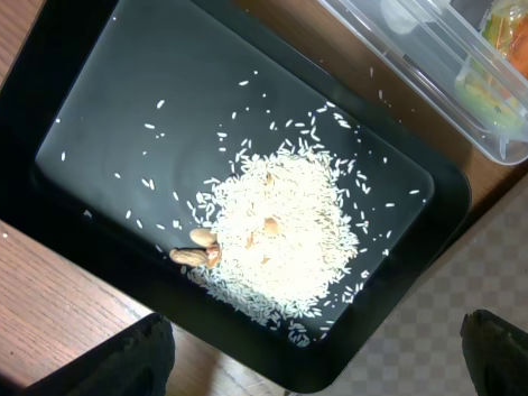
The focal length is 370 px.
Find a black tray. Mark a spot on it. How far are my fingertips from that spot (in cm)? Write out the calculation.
Where the fingertips would meet: at (311, 331), depth ≈ 9.5 cm
Black tray: at (179, 48), depth ≈ 24.0 cm
Ahead = object depth - fingertip depth = 24.0 - 9.5 = 14.5 cm
Right of the fingertips ≈ -8.9 cm
Down from the fingertips ≈ -13.6 cm
Straight-line distance = √(ahead² + right² + down²) = √(14.5² + (-8.9)² + (-13.6)²) = 21.8 cm
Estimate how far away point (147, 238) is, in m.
0.266
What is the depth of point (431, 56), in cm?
23.1
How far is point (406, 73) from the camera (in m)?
0.243
